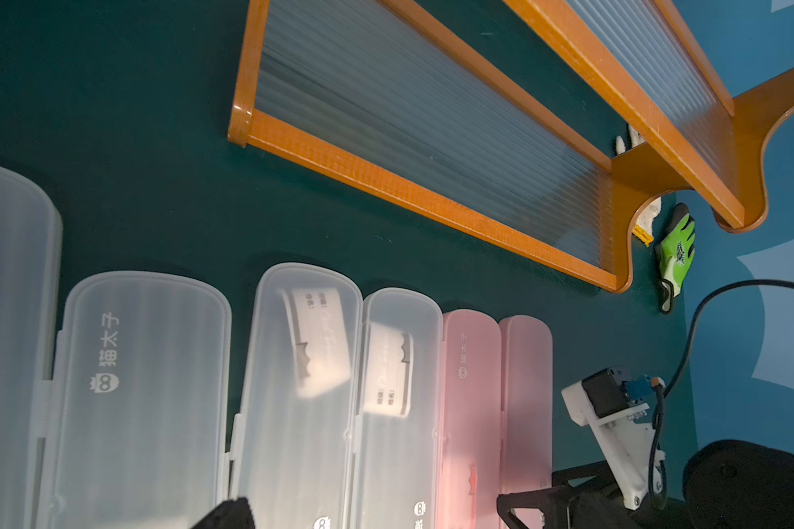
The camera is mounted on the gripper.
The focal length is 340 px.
Where do I need to move, side to side and up and down, to be pointing at the labelled case @ (x=466, y=517) (inches)? Round it. Don't use digits.
two inches right, eight inches down
Please say distance from gripper finger tip until the logo @ (x=102, y=381). I need it in inches. Round it. Don't use digits.
seven inches
The pink pencil case @ (x=526, y=335) — how far ahead of the fingertips along the approach axis (inches)? Round it. Don't use digits.
nine inches
What's the camera depth reading for the labelled case @ (x=466, y=517) (inches)? Round it. Don't use digits.
eleven inches
Which way is the pink pencil case @ (x=526, y=335) from the fingertips, left or right, and how far (inches)? Round it. Don't use digits.
five inches right
